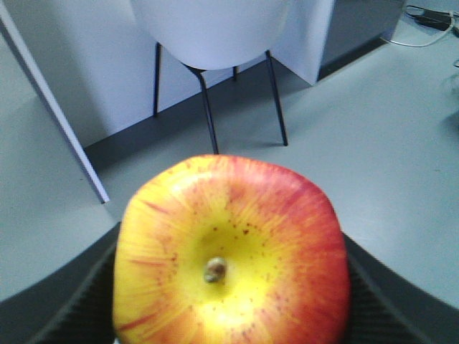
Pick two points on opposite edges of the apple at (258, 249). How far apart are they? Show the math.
Real span ≈ 6.0 cm
Opposite edges: (116, 249), (345, 249)
Apparent span = 345 - 116 = 229 px
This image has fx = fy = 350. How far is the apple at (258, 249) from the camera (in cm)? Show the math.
Distance = focal length · real span / apparent span = 350 · 6.0 / 229 = 9.2 cm
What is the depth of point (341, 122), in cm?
166.1
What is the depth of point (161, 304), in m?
0.09
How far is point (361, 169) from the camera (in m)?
1.49
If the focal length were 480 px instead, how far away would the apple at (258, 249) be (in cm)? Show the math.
Distance = focal length · real span / apparent span = 480 · 6.0 / 229 = 12.6 cm
